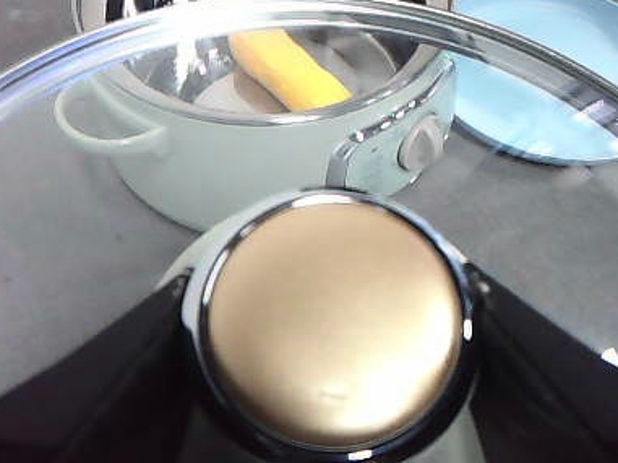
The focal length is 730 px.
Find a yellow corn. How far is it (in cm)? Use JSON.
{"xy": [315, 83], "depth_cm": 41.0}
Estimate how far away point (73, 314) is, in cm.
45.9
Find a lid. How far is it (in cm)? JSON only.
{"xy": [13, 229], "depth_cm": 49.8}
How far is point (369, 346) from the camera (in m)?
0.10
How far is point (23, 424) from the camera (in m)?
0.08
